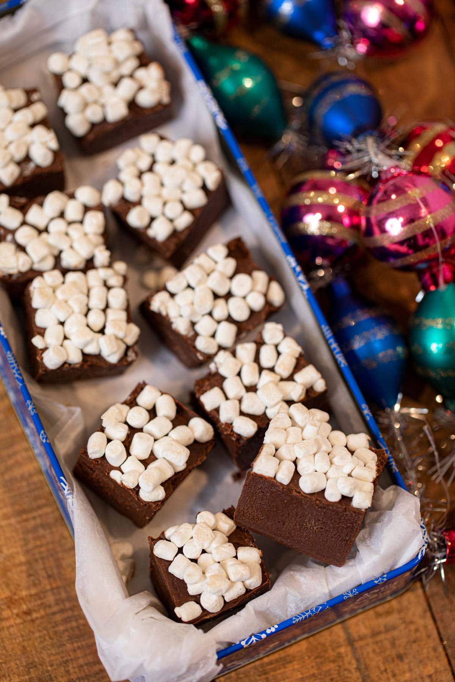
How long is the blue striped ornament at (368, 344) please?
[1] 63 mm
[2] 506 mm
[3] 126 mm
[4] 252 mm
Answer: [1] 63 mm
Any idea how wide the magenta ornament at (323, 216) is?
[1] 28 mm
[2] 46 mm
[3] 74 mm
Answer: [2] 46 mm
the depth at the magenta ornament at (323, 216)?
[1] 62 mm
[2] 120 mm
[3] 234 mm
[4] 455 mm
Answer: [4] 455 mm
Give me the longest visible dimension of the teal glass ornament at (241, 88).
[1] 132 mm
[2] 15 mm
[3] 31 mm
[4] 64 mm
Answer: [4] 64 mm
